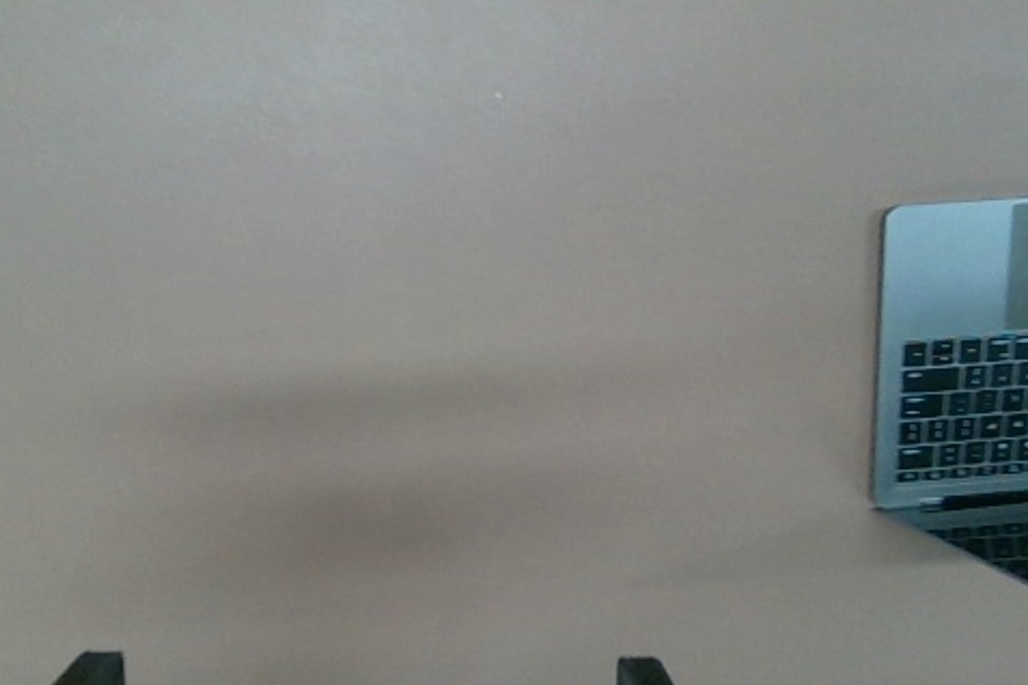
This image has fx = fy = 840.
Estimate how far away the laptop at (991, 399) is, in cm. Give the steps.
Actual span ≈ 23.2 cm
Opposite edges: (991, 201), (991, 563)
Span in pixels = 563 − 201 = 362 px
Depth = focal length × actual span ÷ span in pixels = 840 × 23.2 ÷ 362 = 53.8 cm
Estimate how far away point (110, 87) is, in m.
0.509
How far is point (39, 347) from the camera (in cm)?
53.9
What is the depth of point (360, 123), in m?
0.519
